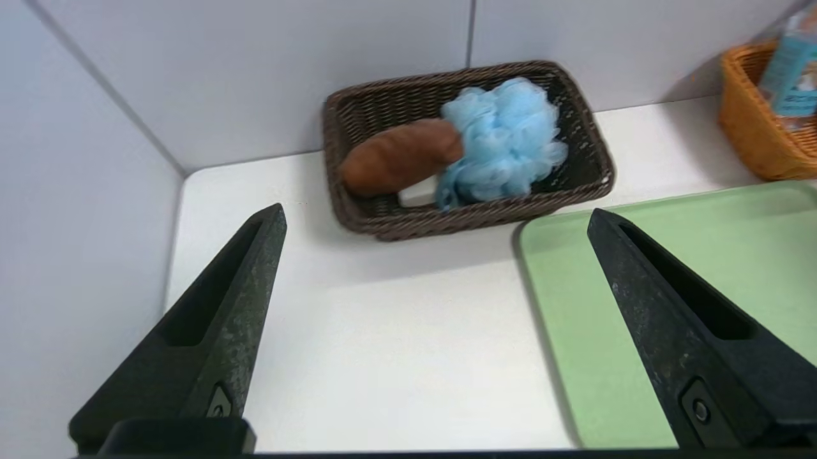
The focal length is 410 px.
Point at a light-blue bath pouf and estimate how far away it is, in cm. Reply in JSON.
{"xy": [503, 141], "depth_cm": 44.2}
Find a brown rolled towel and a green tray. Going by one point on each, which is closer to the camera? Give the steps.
Brown rolled towel: pixel (399, 156), depth ≈ 43.2 cm
Green tray: pixel (715, 247), depth ≈ 48.0 cm
Compare the depths: 43.2 < 48.0
Answer: brown rolled towel
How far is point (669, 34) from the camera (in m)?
0.497
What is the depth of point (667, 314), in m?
0.086
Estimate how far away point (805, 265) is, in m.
0.462
